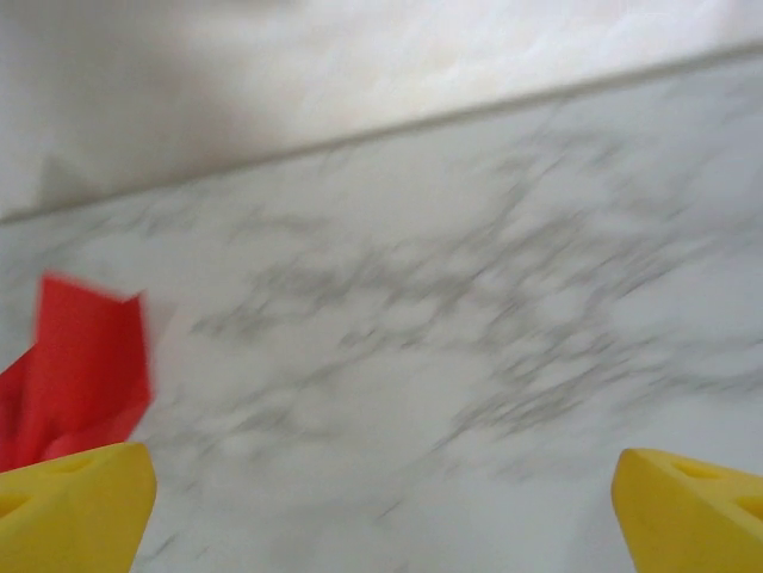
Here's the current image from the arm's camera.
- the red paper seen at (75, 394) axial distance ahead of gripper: 7 in
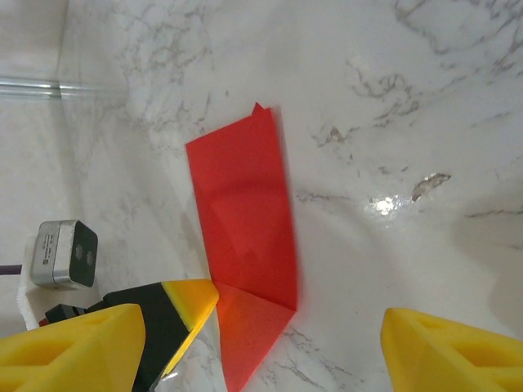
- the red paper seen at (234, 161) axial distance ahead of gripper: 4 in
